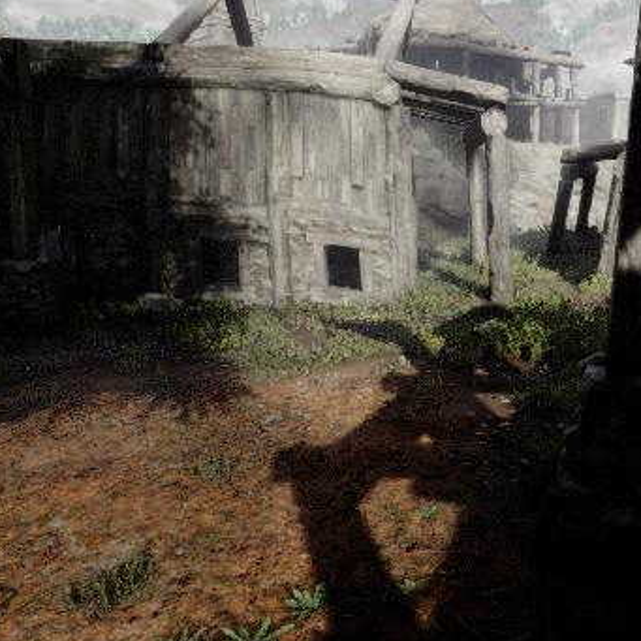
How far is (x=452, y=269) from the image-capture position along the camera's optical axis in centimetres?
1559

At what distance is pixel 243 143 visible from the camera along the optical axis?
481 inches

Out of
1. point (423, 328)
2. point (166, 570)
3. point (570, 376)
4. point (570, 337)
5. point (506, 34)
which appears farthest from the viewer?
point (506, 34)

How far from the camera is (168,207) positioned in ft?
41.3

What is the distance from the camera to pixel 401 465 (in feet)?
17.4

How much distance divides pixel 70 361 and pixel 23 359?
3.63 ft

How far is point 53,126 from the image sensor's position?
503 inches

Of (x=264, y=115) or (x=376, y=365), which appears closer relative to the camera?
(x=376, y=365)

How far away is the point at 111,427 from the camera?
674 centimetres

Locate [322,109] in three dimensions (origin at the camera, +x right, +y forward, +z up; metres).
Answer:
(0.10, 11.85, 4.18)

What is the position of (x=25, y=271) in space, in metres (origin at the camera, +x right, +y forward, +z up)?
(-4.77, 11.09, 0.87)

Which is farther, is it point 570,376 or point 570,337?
point 570,337

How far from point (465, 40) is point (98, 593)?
3176 centimetres

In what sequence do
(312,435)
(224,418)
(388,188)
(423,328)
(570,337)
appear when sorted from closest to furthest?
(312,435), (224,418), (570,337), (423,328), (388,188)

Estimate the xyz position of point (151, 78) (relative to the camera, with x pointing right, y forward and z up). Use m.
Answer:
(-3.16, 12.23, 4.75)

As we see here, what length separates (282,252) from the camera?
40.5 ft

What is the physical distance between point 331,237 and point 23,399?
245 inches

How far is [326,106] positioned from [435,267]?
617 cm

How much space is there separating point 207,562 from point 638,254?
341 centimetres

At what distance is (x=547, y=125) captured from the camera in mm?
40870

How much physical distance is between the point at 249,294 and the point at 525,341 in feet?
20.4

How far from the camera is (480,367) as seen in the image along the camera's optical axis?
7877 millimetres

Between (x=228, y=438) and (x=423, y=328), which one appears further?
(x=423, y=328)
